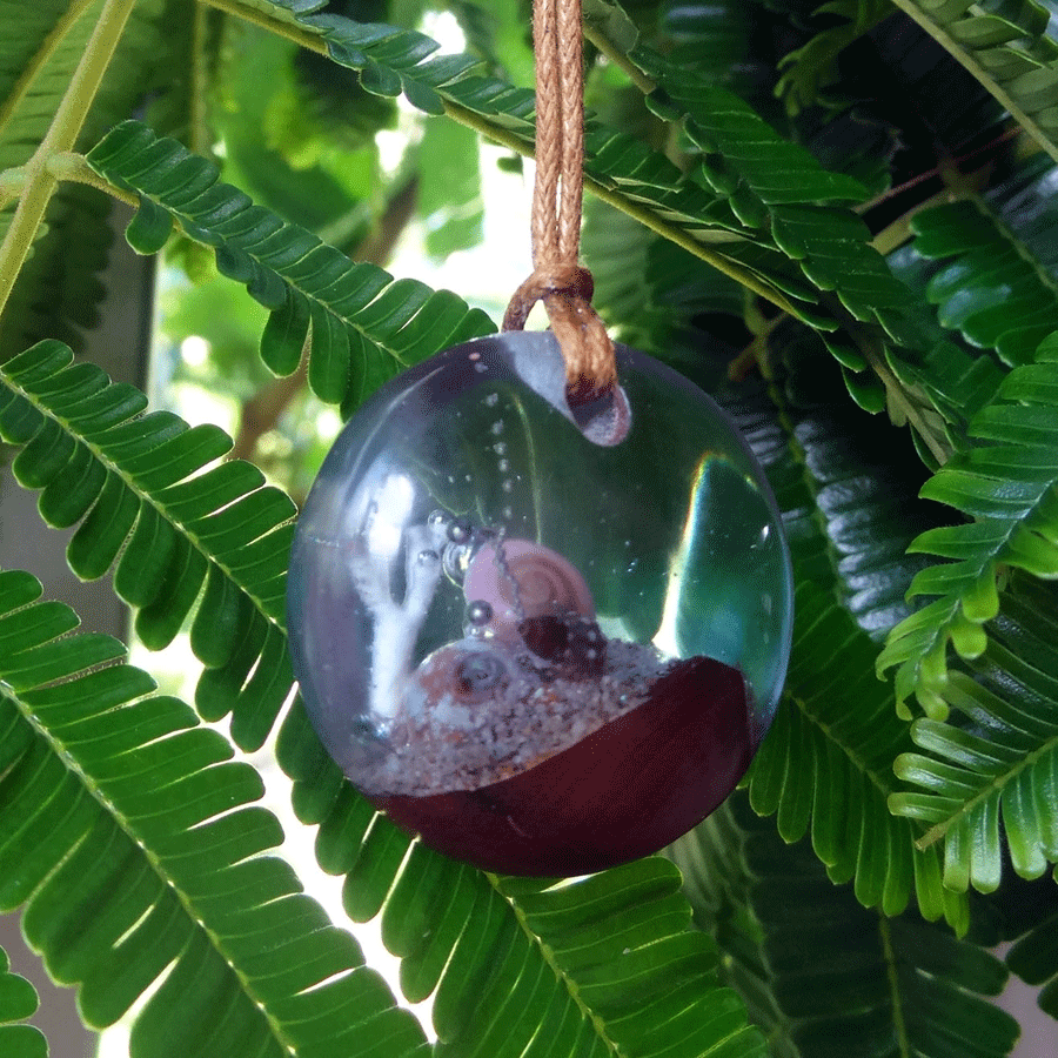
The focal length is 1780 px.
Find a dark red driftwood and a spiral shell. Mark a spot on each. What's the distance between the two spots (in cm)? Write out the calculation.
Dark red driftwood: pixel (602, 784), depth ≈ 13.6 cm
Spiral shell: pixel (526, 582), depth ≈ 13.2 cm
Difference in the image plane ≈ 1.7 cm
Depth difference = 13.6 - 13.2 = 0.4 cm
Straight-line distance = sqrt(difference in the image plane^2 + depth difference^2) = sqrt(1.7^2 + 0.4^2) = 1.7 cm
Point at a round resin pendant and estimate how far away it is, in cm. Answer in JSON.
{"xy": [542, 609], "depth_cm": 13.2}
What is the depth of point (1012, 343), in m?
0.193
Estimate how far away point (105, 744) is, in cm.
15.9
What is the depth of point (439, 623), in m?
0.133
